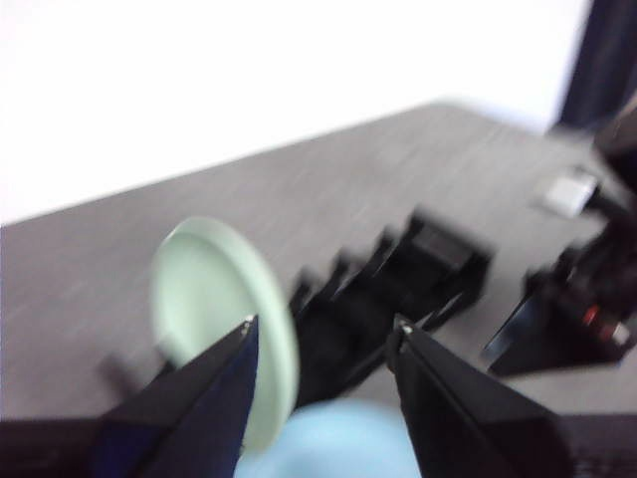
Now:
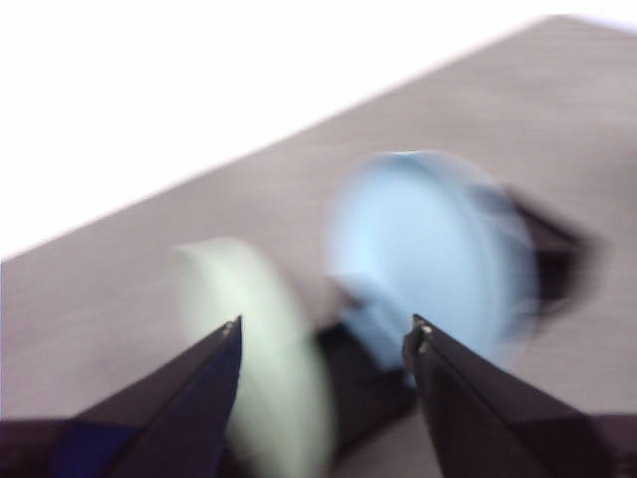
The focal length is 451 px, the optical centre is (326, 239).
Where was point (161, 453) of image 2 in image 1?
on the gripper
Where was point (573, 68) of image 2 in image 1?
[474, 139]
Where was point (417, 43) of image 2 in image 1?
[349, 104]
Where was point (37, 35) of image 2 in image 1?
[8, 38]
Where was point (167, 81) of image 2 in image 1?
[127, 101]
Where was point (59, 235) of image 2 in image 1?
out of view
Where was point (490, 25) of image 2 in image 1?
[407, 99]
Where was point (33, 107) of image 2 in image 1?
out of view
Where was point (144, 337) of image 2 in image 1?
[94, 339]
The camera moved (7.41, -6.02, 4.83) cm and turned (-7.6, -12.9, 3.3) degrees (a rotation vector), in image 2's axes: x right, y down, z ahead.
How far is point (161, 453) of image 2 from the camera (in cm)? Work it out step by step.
Match in image 1: it moves with the camera, so can't triangulate
Depth ≈ 8.0 cm
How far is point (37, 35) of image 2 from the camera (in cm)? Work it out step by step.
Match in image 1: (8, 38)
Lens distortion: small
Without the rotation = (8, 38) rotated by (7.6, 12.9, -3.3) degrees = (115, 8)
Parallax in x = 115 - 37 = 78 px
Pixels from centre = 115 - 326 = -211 px
Depth = (focal length · move right - pixels from centre · move ahead) / parallax = (451 · 7.41 - (-211) · 4.83) / 78 = (3341.91 - (-1019.13)) / 78 = 4361.04 / 78 = 55.9 cm
